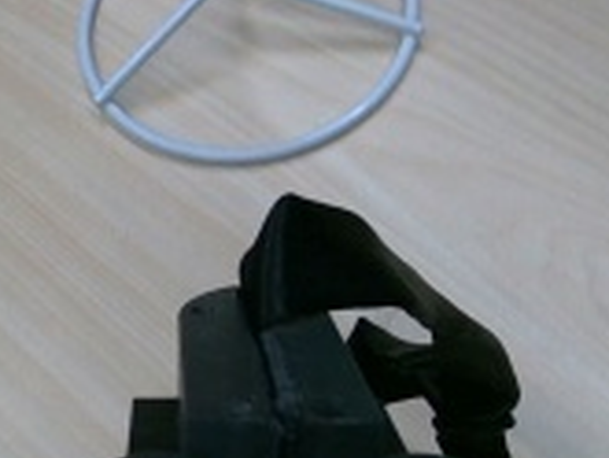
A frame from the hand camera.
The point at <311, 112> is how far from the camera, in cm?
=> 31.0 centimetres
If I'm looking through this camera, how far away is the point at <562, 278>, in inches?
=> 10.9 inches
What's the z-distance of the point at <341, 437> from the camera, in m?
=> 0.079 metres
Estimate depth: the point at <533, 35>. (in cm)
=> 32.0 centimetres
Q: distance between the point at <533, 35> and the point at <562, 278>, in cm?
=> 9.8 centimetres
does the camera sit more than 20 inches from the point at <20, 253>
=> No
